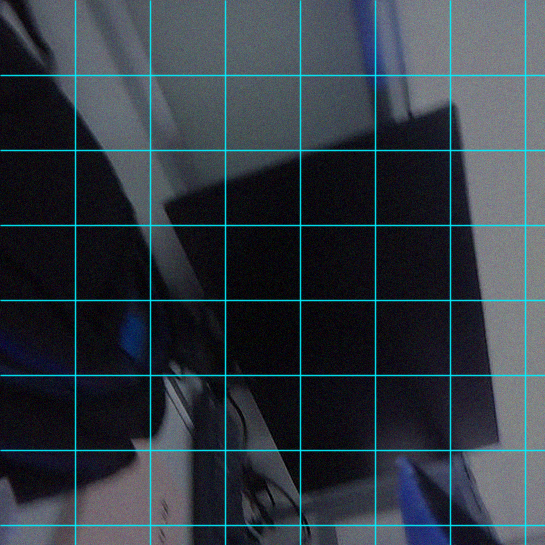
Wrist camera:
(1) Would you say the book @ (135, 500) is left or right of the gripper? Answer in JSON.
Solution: {"answer": "left"}
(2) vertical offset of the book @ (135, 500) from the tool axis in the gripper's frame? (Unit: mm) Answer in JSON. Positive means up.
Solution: {"up_mm": -307}
